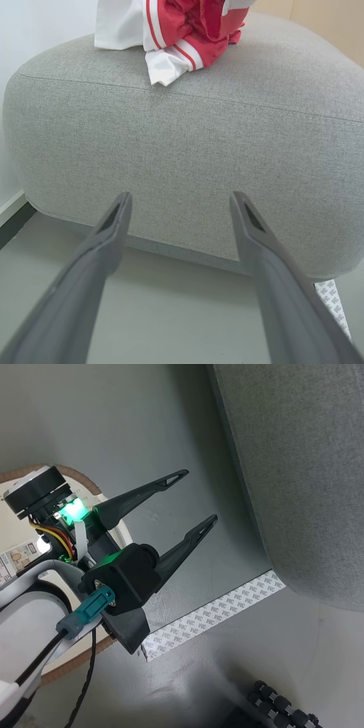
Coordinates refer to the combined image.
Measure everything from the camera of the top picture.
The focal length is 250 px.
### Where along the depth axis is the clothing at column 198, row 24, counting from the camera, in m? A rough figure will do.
0.28 m.

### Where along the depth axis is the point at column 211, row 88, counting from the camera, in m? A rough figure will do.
0.28 m.

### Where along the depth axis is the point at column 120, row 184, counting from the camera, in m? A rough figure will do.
0.32 m.

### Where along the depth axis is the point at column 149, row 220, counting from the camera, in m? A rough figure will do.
0.34 m.

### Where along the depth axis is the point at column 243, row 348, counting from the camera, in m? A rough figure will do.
0.36 m.

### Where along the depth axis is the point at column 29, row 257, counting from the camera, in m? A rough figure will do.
0.45 m.

